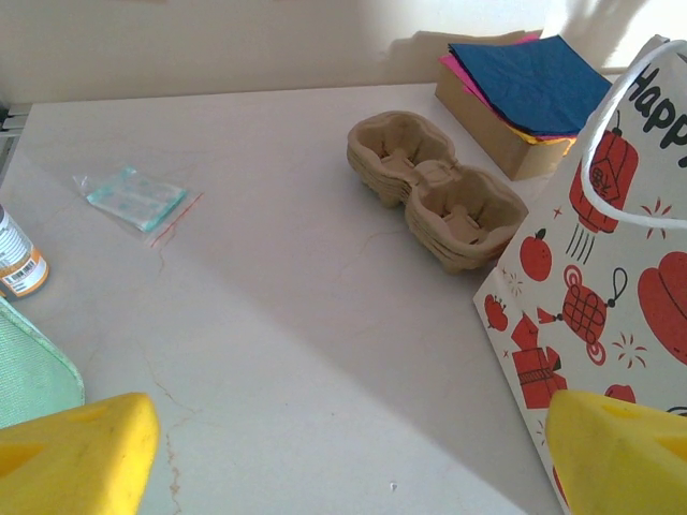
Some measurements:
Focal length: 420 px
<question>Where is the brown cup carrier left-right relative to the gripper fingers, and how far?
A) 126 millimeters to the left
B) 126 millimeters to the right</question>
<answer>B)</answer>
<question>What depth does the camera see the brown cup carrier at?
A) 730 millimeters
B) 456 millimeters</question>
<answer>B)</answer>
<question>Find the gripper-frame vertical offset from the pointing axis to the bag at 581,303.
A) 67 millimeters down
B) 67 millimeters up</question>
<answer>A)</answer>
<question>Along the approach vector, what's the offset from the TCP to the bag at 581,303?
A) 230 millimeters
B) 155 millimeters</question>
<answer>B)</answer>
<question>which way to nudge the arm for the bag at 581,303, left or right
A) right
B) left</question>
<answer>A)</answer>
